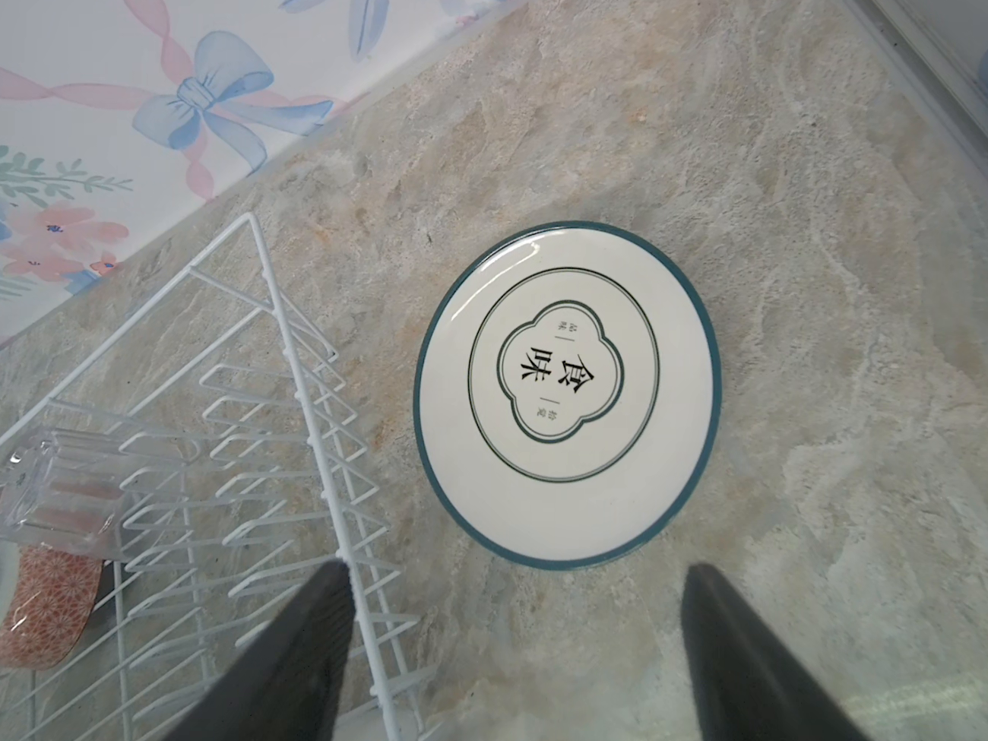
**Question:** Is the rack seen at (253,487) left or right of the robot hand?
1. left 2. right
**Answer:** 1. left

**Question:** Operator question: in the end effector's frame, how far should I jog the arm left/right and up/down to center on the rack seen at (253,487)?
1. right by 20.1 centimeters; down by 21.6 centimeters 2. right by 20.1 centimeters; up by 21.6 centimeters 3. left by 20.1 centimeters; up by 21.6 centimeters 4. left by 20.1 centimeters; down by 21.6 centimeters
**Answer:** 4. left by 20.1 centimeters; down by 21.6 centimeters

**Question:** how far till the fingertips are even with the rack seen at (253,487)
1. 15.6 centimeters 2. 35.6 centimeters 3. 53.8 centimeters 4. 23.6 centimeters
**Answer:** 4. 23.6 centimeters

